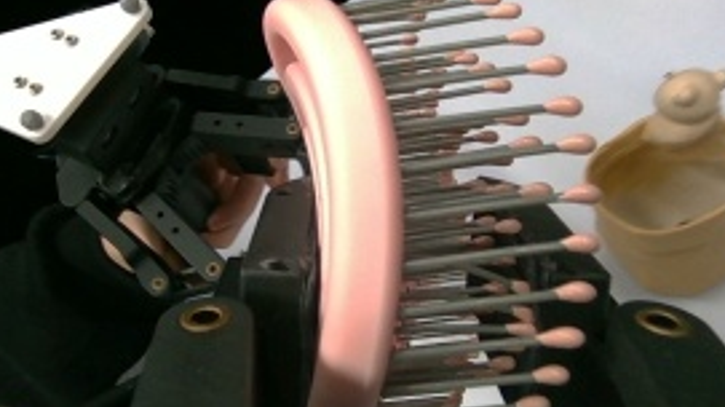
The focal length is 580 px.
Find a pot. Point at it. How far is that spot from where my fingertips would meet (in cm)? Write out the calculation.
Where the fingertips would meet: pixel (384, 213), depth ~ 11.2 cm
Pot: pixel (688, 202), depth ~ 32.0 cm
Forward = object depth - fingertip depth = 32.0 - 11.2 = 20.8 cm
Right of the fingertips ~ 18.5 cm
Down from the fingertips ~ 0.6 cm
Total distance = sqrt(forward**2 + right**2 + down**2) = sqrt(20.8**2 + 18.5**2 + 0.6**2) = 27.8 cm
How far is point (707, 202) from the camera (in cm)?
31.2
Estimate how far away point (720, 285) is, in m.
0.307
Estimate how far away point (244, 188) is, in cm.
29.2
